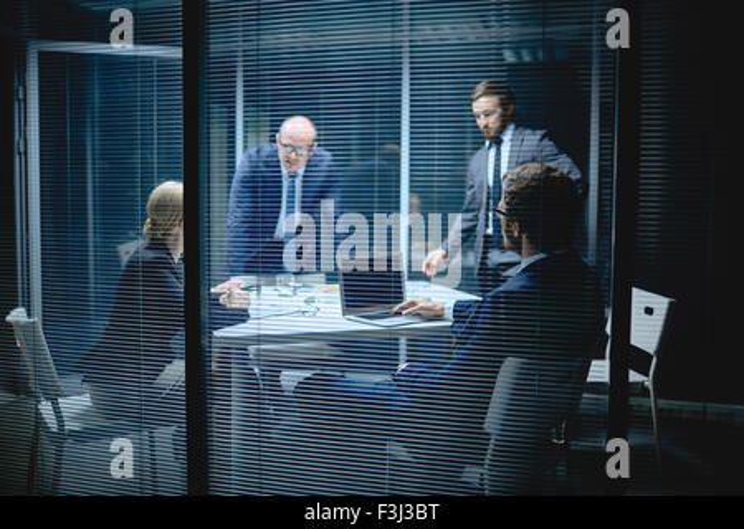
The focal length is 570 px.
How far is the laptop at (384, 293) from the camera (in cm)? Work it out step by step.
Endpoints: (340, 272), (420, 321)
Physical size ≈ 35.4 cm
Apparent size = sqrt((420 - 340)^2 + (321 - 272)^2) = 94 px
Depth = focal length * physical size / apparent size = 570 * 35.4 / 94 = 214.7 cm
